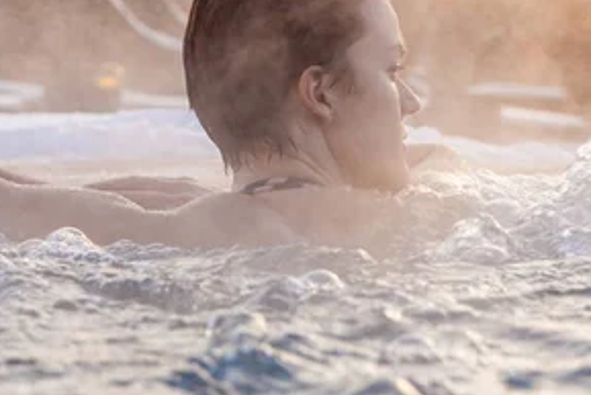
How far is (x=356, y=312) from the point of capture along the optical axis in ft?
7.46

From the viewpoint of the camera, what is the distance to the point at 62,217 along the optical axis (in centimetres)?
311

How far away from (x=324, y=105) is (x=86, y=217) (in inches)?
22.8

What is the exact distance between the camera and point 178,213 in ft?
9.91

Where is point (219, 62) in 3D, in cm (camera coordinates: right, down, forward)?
(-16, -29, 298)

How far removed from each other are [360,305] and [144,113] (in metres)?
6.96

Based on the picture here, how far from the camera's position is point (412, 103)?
2991 mm

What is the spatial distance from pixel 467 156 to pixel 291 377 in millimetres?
6193

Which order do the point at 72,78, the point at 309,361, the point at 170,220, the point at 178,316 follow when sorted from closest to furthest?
the point at 309,361 < the point at 178,316 < the point at 170,220 < the point at 72,78

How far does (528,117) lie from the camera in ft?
41.9

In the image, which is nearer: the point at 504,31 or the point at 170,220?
the point at 170,220

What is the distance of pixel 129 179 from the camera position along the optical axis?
3785mm

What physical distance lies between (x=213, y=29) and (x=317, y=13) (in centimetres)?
23

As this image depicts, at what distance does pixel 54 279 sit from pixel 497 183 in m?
1.65

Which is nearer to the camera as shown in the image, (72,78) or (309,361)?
(309,361)

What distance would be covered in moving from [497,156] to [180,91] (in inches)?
257

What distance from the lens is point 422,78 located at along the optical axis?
12562 millimetres

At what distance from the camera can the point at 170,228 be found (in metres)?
2.99

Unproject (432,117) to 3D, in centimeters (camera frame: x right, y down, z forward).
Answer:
(117, -68, 1189)

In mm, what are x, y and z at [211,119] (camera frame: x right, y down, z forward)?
(-181, -169, 3050)

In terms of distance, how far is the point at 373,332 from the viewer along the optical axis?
2.14 metres

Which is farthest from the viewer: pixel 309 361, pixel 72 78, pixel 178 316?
pixel 72 78

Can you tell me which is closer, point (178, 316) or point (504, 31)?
point (178, 316)
